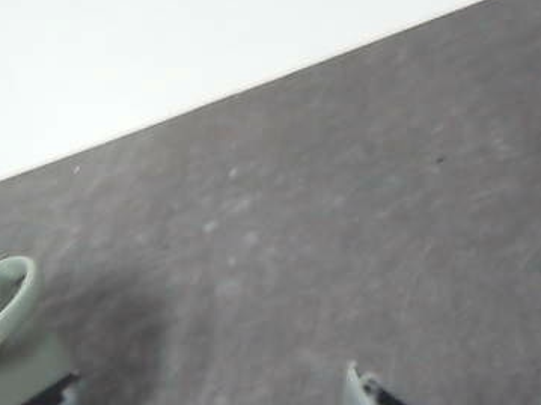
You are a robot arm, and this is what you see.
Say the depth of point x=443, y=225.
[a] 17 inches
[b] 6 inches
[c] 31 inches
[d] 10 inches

a

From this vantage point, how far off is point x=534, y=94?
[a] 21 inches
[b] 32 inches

a

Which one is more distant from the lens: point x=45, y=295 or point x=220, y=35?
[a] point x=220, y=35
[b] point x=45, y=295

a

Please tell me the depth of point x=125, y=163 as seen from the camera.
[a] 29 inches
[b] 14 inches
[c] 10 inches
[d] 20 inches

a

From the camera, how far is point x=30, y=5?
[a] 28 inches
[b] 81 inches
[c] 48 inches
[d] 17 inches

a

